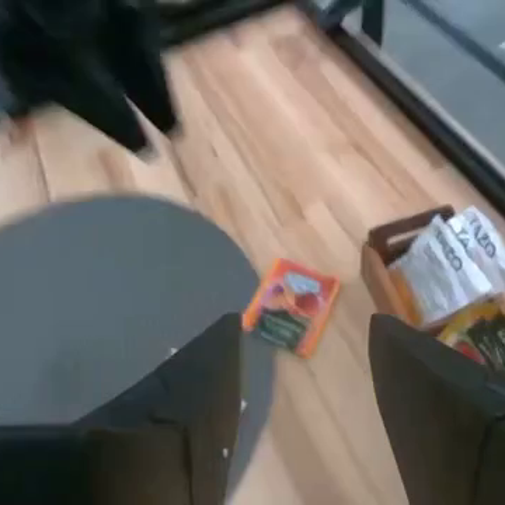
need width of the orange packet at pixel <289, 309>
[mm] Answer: About 65 mm across.
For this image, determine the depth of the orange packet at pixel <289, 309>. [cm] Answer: Its depth is about 39.2 cm.
